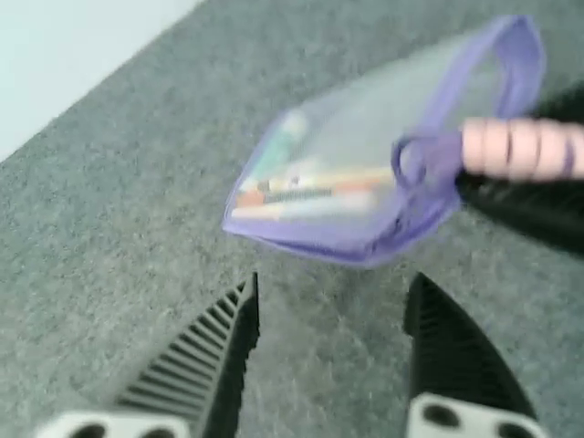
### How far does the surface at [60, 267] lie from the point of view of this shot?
36.8 cm

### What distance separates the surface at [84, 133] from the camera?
43.8 cm

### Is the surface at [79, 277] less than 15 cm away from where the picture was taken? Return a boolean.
false

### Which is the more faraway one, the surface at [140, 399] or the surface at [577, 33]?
the surface at [577, 33]

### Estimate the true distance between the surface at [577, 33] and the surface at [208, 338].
40.1 cm

